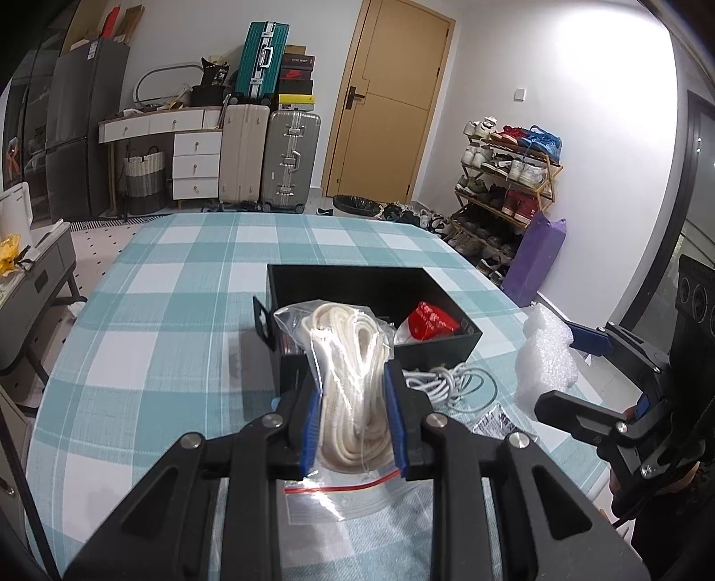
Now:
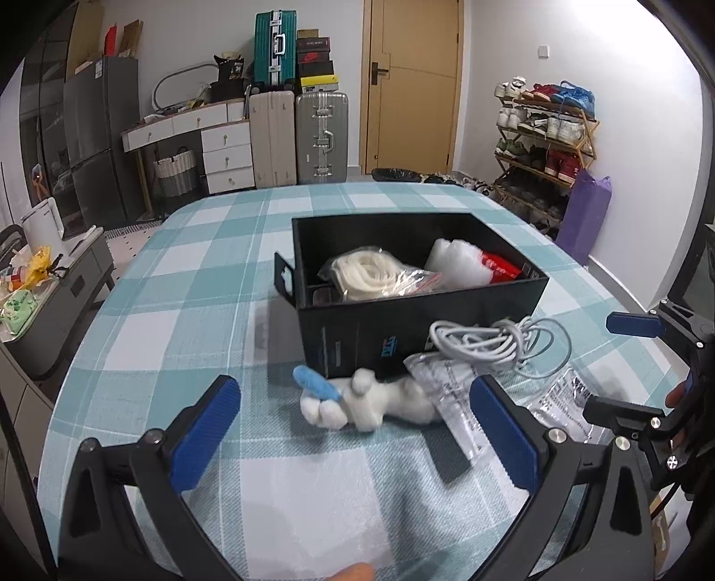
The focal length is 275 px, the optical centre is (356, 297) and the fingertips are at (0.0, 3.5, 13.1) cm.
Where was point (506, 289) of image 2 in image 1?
[444, 343]
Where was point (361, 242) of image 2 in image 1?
[327, 290]
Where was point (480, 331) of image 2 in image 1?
[420, 375]
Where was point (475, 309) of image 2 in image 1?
[417, 356]
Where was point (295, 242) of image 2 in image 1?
[272, 289]
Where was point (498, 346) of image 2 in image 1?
[434, 388]
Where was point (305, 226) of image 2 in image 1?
[280, 274]
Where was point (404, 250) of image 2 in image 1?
[362, 298]
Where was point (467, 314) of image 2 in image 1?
[410, 360]
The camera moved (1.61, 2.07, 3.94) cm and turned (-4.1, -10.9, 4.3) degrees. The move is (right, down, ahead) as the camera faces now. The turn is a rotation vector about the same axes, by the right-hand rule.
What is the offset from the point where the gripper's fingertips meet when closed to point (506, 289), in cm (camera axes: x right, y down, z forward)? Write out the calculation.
In image 1: (444, 343)
Lens distortion: too large to triangulate
Depth by eye ≈ 16.0 cm
Right of the camera ≈ 9.8 cm
Down from the camera ≈ -0.5 cm
From the fingertips = (right, down, depth) - fingertips = (9.8, -0.5, 16.0) - (0.0, 3.5, 13.1) = (9.8, -4.0, 2.9) cm
Between the fingers? no
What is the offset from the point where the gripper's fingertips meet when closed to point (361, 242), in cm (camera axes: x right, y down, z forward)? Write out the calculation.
In image 1: (327, 290)
Lens distortion: small
Corrected for the turn = (327, 290) rotated by (4.1, 10.9, -4.3) degrees = (378, 270)
Disparity in y = 270 - 242 = 28 px
Pixels from centre = 270 - 297 = -27 px
Depth = (focal length * move down - pixels from centre * move ahead) / disparity = (275 * 2.07 - (-27) * 3.94) / 28 = (569.25 - (-106.38)) / 28 = 675.63 / 28 = 24.1 cm
Right of the camera = (x - centre x) * depth / focal length = (361 - 356) * 24.1 / 275 = 0.4 cm
Down from the camera = (y - centre y) * depth / focal length = (242 - 297) * 24.1 / 275 = -4.8 cm
From the fingertips = (right, down, depth) - fingertips = (0.4, -4.8, 24.1) - (0.0, 3.5, 13.1) = (0.4, -8.3, 11.0) cm
Between the fingers? no
